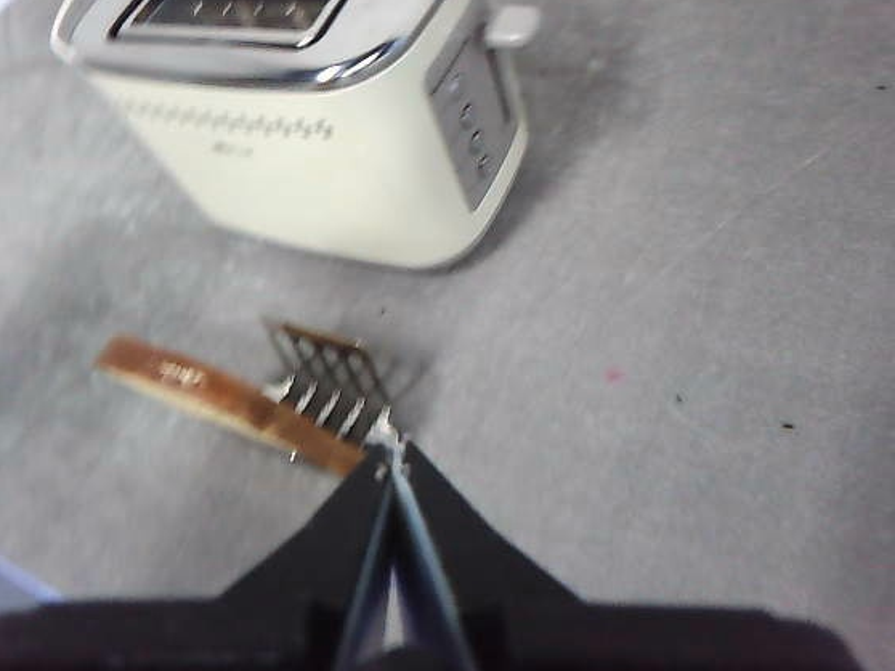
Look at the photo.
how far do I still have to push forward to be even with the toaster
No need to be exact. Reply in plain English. Projected onto the approach axis, the distance from the fingertips to the toaster comes to 287 mm.
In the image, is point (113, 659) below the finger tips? Yep.
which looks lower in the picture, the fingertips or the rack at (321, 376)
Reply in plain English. In the picture, the fingertips appear lower than the rack at (321, 376).
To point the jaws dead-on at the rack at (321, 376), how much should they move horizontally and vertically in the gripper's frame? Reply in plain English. The sideways and vertical offset from the gripper's axis to the rack at (321, 376) is 48 mm left and 133 mm down.
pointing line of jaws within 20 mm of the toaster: Nope.
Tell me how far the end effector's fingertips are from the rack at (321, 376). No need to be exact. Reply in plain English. The rack sits 354 mm from the gripper's fingertips.
